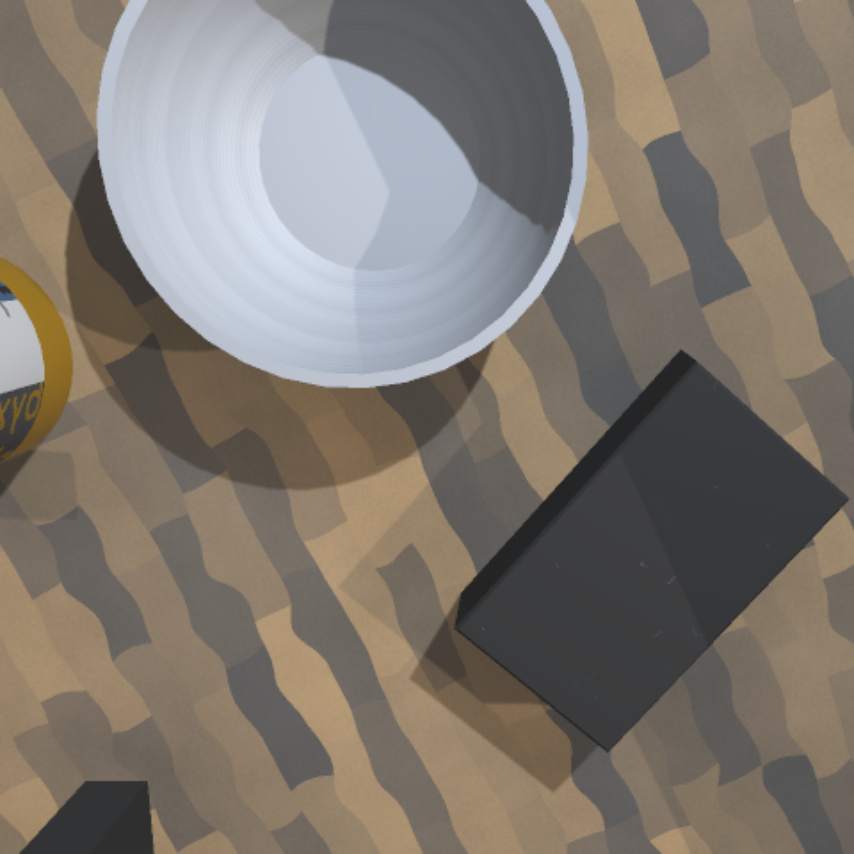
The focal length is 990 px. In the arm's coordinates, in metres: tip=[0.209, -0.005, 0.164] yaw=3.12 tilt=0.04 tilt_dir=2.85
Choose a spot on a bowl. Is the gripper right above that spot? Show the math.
Bowl: pixel (344, 175)
Going straight down, the gripper lands at: (555, 558)
Offset right in the image ≈ -0.049 m
Offset up in the image ≈ 0.090 m
Image right, in the arm's axes = (cos(yaw), sin(yaw)) = (cos(3.12), sin(3.12)) = (-1.000, 0.022)
Image up, in the arm's axes = (-sin(yaw), cos(yaw)) = (-0.022, -1.000)
Move = offset right × image right + offset up × image up = -0.049 × (-1.000, 0.022) + 0.090 × (-0.022, -1.000) = (0.047, -0.091) m
Target = tip + move = (0.209, -0.005) + (0.047, -0.091) = (0.256, -0.096) m
Length of the move = √(0.047² + (-0.091)²) = 0.102 m
Lined up (within 0.02 m)? 0.102 ≥ 0.02, so no
